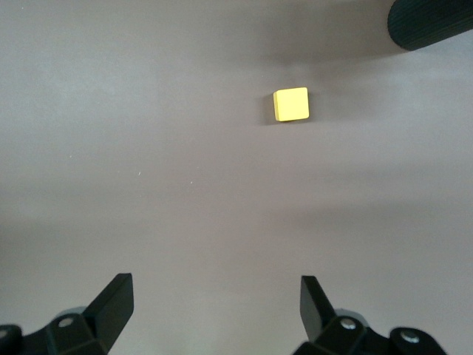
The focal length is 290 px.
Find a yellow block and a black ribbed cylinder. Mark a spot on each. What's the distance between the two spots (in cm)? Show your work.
Yellow block: pixel (291, 101), depth ≈ 46.4 cm
Black ribbed cylinder: pixel (419, 24), depth ≈ 40.8 cm
Difference across the image ≈ 20.0 cm
Depth difference = 46.4 - 40.8 = 5.6 cm
Distance = √(difference across the image² + depth difference²) = √(20.0² + 5.6²) = 20.8 cm
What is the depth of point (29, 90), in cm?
50.8
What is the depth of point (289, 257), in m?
0.580
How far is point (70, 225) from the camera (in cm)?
56.3
